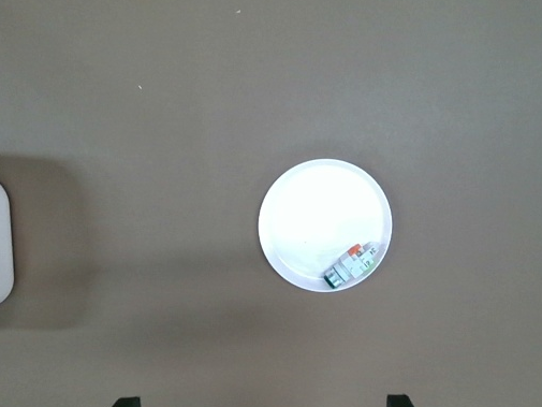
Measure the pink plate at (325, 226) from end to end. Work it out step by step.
Physical size ≈ 18.8 cm
Edges: (258, 226), (392, 226)
Size in the image = 392 - 258 = 134 px
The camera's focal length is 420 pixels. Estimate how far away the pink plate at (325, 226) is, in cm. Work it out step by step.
Distance = focal length * physical size / size in the image = 420 * 18.8 / 134 = 58.9 cm
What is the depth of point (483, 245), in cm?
59.4
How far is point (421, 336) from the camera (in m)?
0.619
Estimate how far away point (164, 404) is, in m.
0.646
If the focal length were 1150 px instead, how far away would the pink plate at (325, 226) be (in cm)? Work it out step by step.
Distance = focal length * physical size / size in the image = 1150 * 18.8 / 134 = 161.3 cm
